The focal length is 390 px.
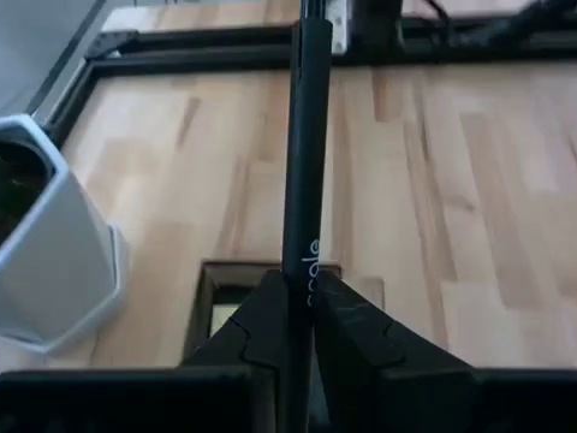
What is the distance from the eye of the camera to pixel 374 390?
58 mm

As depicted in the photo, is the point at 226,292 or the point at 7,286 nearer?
the point at 7,286

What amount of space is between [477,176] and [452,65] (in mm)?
166

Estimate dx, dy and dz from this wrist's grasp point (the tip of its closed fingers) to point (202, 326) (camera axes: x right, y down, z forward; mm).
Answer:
(-70, 65, 186)

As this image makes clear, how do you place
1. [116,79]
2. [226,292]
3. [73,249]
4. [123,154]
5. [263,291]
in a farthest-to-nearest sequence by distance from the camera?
[116,79] > [123,154] > [226,292] > [73,249] > [263,291]

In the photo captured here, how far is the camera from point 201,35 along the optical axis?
0.512 meters

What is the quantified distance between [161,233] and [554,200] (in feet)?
1.162

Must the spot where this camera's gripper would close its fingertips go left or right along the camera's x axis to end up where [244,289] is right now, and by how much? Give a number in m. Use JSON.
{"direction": "left", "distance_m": 0.039}

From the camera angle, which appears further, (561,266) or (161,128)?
(161,128)

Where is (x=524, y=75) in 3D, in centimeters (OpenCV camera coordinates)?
(26.0, -15.6, 44.6)

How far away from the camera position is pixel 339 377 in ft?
0.240

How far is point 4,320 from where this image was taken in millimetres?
238

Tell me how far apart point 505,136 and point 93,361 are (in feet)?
1.412

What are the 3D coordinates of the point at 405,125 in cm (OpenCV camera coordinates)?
(12.2, -9.5, 41.7)

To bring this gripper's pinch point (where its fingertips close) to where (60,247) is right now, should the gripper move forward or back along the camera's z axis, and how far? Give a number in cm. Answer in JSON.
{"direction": "forward", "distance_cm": 12.5}

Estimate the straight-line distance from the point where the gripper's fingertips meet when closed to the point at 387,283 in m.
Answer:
0.227

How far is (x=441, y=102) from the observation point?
433 millimetres

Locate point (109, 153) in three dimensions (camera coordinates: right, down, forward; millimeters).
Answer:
(-202, -71, 426)

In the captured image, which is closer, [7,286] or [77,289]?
[7,286]

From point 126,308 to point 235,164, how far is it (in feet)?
0.577

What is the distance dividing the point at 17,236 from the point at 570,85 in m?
0.525

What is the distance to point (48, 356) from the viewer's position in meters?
0.295

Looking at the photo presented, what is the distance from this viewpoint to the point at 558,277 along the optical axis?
314 millimetres

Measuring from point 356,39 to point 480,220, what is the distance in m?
0.254

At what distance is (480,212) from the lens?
35.2 cm

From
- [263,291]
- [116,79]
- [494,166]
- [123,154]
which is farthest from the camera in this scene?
[116,79]

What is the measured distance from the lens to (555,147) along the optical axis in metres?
0.386
